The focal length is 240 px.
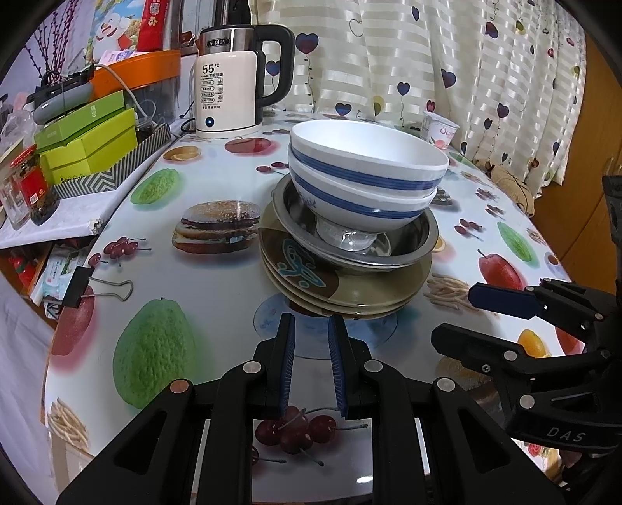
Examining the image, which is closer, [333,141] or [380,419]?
[380,419]

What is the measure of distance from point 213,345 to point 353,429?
0.111 m

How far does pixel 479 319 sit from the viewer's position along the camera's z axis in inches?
7.29

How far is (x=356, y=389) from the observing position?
7.1cm

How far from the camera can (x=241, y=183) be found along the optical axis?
0.287m

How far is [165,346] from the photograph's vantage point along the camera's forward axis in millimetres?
144

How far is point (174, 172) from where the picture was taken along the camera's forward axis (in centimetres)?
29.9

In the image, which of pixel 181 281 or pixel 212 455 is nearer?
pixel 212 455

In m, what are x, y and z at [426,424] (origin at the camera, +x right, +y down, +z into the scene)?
(0.040, 0.056, 0.060)

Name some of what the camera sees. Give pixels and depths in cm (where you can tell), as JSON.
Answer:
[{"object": "electric kettle", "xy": [229, 78], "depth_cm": 31.8}, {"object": "binder clip", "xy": [77, 287]}, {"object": "steel dish", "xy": [408, 249]}, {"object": "yogurt cup", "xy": [441, 130], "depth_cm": 50.2}]

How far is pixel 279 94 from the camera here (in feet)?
1.224

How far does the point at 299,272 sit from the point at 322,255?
1.19 inches

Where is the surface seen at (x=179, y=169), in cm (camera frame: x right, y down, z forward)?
(-19.9, -14.0, 30.8)

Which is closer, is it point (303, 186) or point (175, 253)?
point (303, 186)

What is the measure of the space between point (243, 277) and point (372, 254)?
0.108 m

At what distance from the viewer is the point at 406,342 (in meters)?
0.167

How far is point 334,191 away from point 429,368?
145 mm

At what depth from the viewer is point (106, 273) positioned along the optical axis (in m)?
0.174
